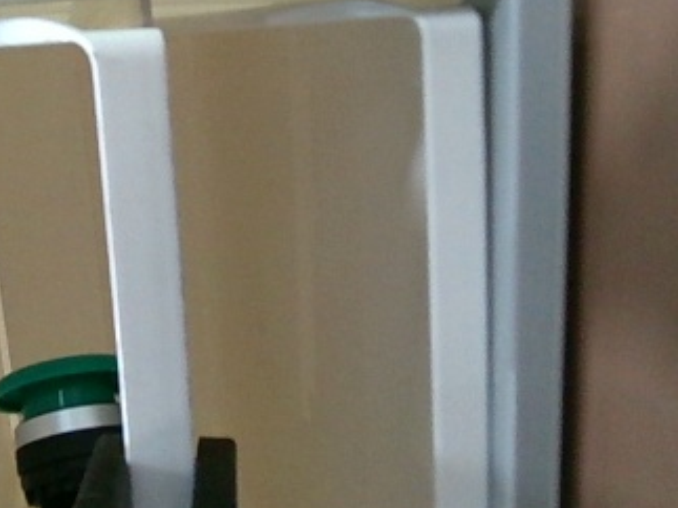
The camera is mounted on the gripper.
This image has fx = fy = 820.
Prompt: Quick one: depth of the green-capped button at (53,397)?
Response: 18.8 cm.

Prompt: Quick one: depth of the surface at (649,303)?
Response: 16.0 cm.

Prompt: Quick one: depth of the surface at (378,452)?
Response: 23.6 cm.

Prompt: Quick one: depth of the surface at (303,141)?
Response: 23.9 cm.

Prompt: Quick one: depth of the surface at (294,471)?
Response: 29.6 cm.

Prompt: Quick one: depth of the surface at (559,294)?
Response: 18.2 cm.

